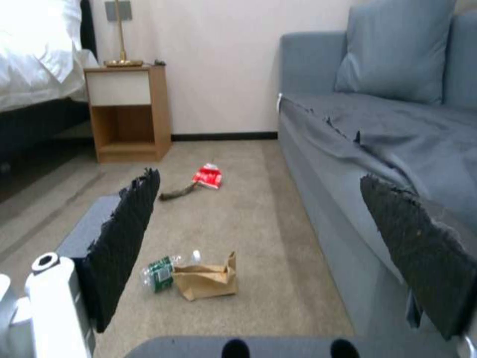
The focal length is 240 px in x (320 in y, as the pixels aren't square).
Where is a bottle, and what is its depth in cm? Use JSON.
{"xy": [156, 276], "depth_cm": 66.5}
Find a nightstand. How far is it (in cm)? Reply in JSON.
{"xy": [128, 97], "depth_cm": 142.9}
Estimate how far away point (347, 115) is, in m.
0.826
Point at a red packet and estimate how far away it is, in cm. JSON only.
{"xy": [207, 175], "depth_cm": 125.2}
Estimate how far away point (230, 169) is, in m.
1.416
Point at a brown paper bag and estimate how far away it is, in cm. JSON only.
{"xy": [198, 282], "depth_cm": 65.9}
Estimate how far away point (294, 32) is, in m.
1.687
